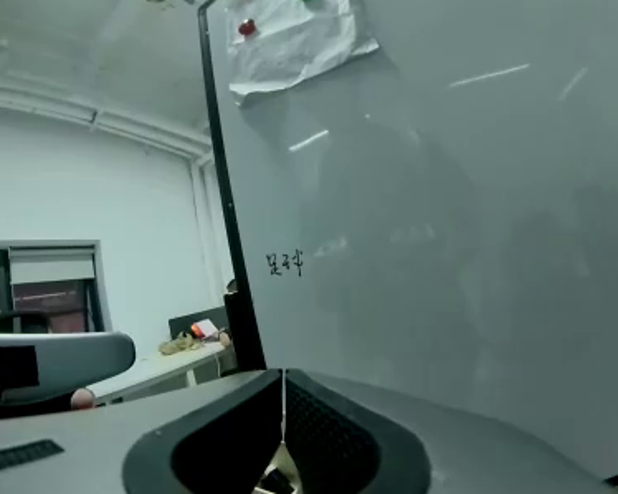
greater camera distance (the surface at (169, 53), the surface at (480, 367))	the surface at (169, 53)
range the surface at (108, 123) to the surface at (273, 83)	237cm
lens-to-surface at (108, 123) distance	167cm
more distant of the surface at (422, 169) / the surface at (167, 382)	the surface at (167, 382)
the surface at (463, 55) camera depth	20cm
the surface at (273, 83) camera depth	29cm
